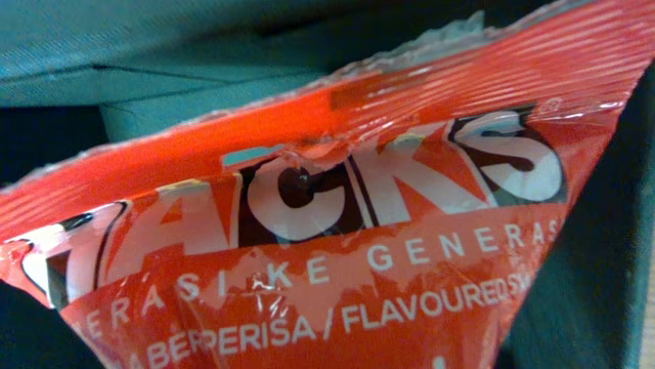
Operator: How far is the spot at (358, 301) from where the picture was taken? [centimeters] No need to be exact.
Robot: 8 cm
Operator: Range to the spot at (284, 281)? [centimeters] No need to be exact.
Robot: 8 cm
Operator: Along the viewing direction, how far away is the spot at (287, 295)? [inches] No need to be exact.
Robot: 3 in
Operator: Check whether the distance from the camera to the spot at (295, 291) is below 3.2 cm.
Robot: no
